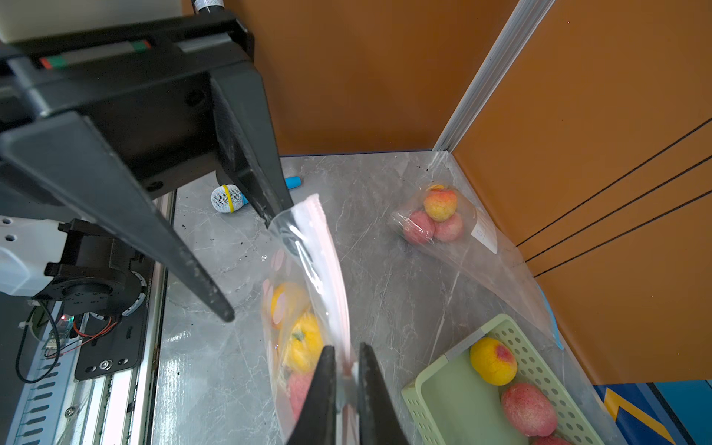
Distance of the zipper at 332,270 from the lens? A rough figure will do.
Answer: ~98 mm.
Check whether the distance from the camera to the point at 426,48 exceeds 680 mm. Reply YES or NO.
Answer: NO.
I want to know how far the point at 426,48 is from the zipper at 332,270. A rough figure will do.
Answer: ~586 mm.
Please verify whether the lens is less than 300 mm from the dotted zip-top bag at 308,247. Reply YES or NO.
Answer: YES.
